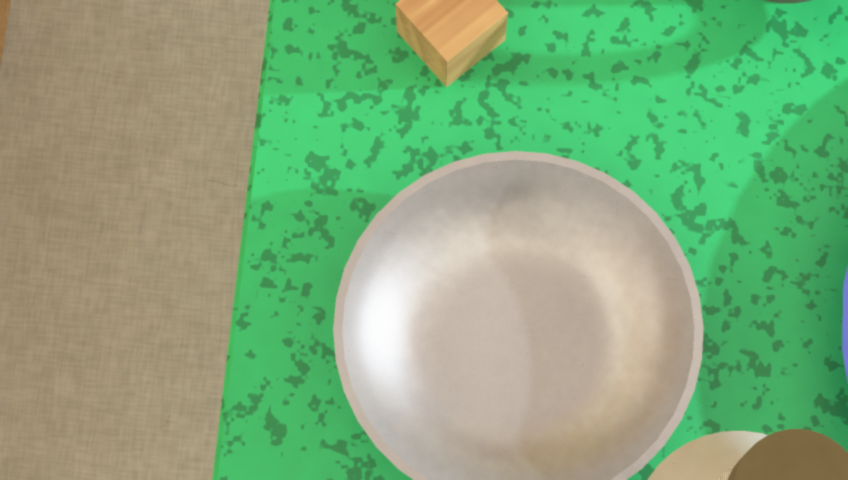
Estimate, in the real 3D scene, the distance from the bowl seen at [518, 324] to the block seen at [451, 32]. A rough figure will do.
~10 centimeters
Calculate the distance from the spot at pixel [678, 35] to the spot at pixel [625, 478]. A rough figure will do.
~17 centimeters
Please report the distance between the lens and the spot at pixel [625, 478]. A rough figure will do.
~70 centimeters
What's the range from the camera to the block seen at [451, 32]? A rough figure will do.
~73 centimeters
